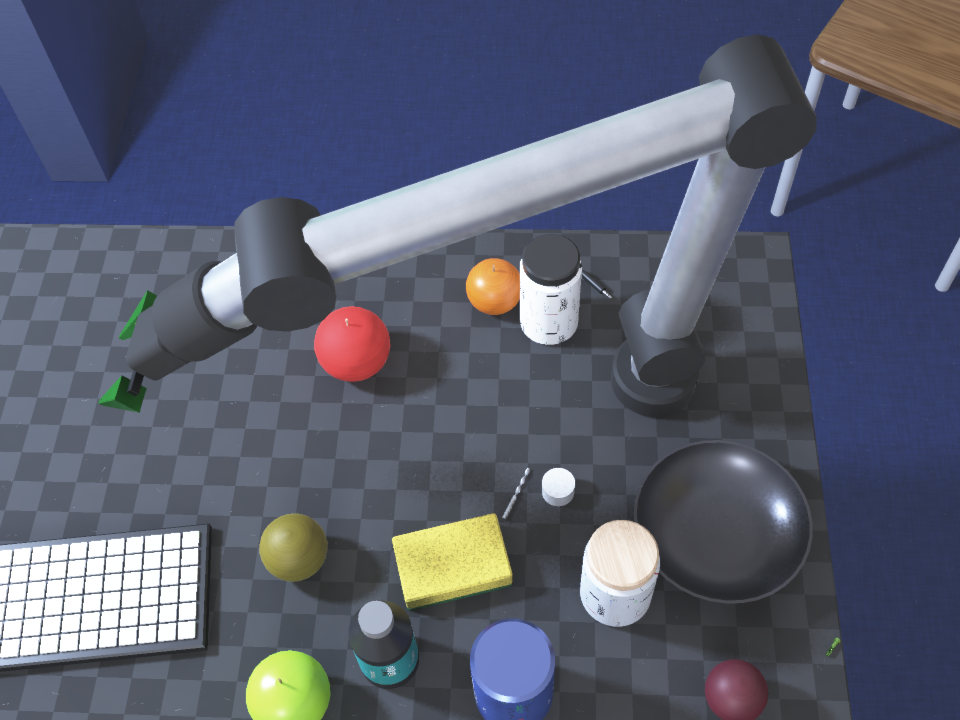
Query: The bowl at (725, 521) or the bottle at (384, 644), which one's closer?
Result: The bottle.
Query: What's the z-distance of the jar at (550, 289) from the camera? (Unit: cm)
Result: About 117.7cm.
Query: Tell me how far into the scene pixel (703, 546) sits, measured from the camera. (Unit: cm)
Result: About 113.3cm.
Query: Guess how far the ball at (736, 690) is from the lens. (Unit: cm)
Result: About 100.5cm.
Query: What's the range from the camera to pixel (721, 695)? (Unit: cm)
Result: About 101.0cm.
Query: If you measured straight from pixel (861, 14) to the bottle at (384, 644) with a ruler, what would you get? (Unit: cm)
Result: About 168.8cm.
